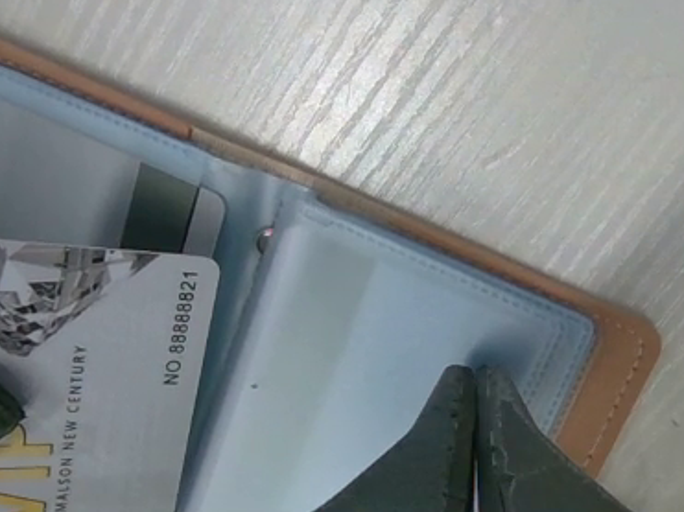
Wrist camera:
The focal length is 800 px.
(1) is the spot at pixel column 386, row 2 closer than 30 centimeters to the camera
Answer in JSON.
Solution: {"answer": true}
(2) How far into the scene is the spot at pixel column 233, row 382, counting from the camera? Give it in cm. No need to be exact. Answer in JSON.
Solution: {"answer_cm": 16}
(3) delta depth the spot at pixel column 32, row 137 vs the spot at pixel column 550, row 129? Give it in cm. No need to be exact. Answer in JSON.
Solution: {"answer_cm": 2}
